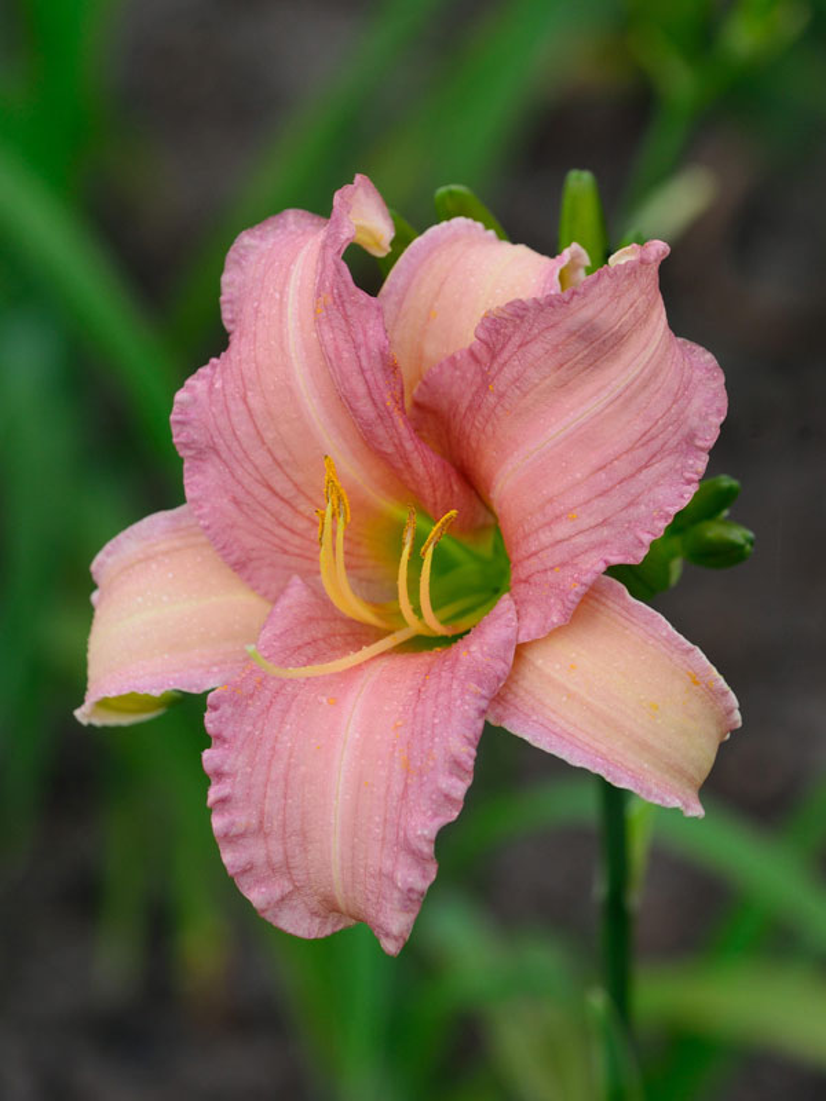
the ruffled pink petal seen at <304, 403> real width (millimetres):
37
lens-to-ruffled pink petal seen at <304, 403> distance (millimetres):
295
